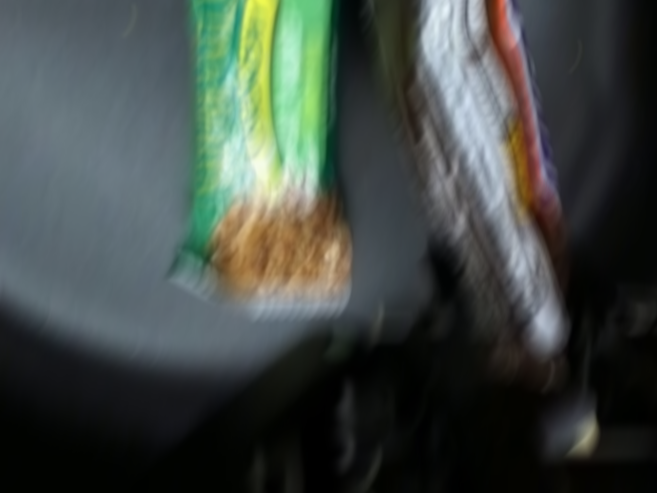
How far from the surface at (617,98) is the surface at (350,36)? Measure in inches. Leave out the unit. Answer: 3.4
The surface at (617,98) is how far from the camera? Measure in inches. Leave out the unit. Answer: 8.3
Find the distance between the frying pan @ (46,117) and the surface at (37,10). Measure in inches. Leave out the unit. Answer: 1.2
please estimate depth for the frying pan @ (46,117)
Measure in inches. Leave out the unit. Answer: 8.4
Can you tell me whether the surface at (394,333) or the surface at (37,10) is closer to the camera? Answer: surface at (394,333)
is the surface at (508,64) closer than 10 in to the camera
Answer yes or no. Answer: yes
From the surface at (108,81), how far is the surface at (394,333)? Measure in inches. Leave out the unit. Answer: 5.1
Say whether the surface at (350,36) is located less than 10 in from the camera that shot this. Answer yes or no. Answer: yes
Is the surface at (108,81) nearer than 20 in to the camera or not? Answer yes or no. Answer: yes
